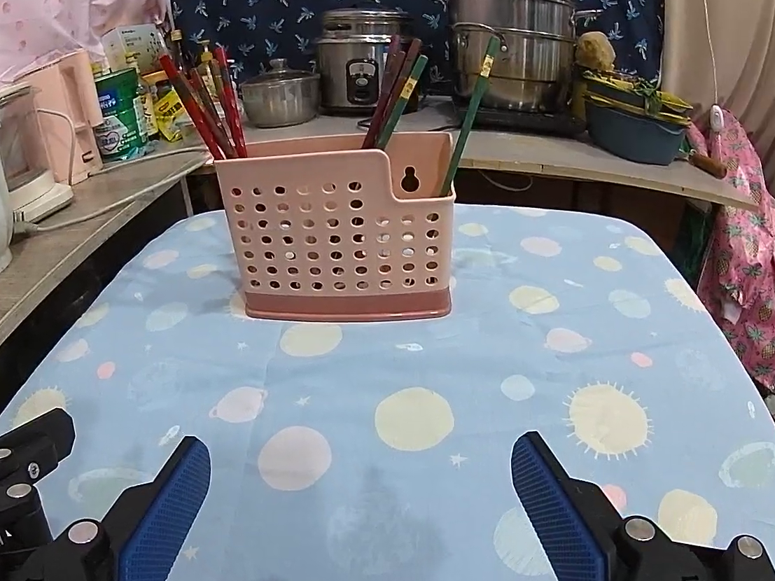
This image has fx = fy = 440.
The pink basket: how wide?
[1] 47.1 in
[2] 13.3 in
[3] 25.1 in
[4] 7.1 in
[4] 7.1 in
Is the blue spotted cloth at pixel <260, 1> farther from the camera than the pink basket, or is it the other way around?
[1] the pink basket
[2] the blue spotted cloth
[2] the blue spotted cloth
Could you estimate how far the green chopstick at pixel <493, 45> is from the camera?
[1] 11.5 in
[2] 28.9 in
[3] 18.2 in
[1] 11.5 in
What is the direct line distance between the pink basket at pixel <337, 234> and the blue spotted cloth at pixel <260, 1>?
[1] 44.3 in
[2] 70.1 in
[1] 44.3 in
